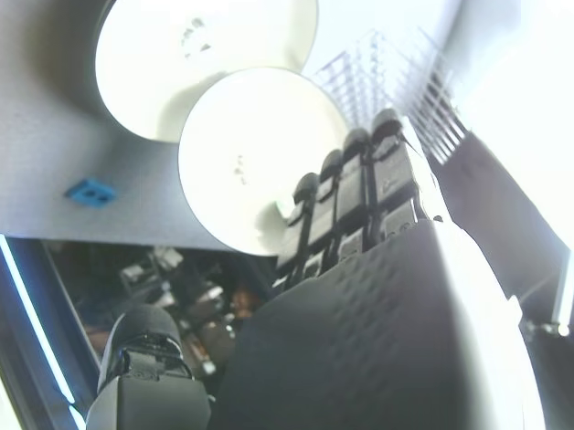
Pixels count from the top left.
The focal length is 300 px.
(1) Camera-to-point at (558, 36) range (inches)? Tell me briefly.
Solution: Close to 13.4 inches.
(2) Can you tell if the point at (557, 121) is closer to the camera than the point at (530, 33)? Reply YES or NO.
Solution: NO.
(3) Which is more close to camera, the point at (530, 153) or the point at (4, 397)? Answer in a sentence.
Solution: The point at (4, 397) sits closer.
(4) Tell me the distance from the viewpoint to the point at (87, 362). Give it in inches. Tell me briefly.
Solution: 20.4 inches.
(5) Say how far the point at (45, 111) is from the point at (87, 362). Give it in inches. Answer in a sentence.
Solution: It's about 18.2 inches.
(6) Could you estimate how far the point at (45, 111) is from the camera (inches)? Tell me briefly.
Solution: Looks like 9.2 inches.
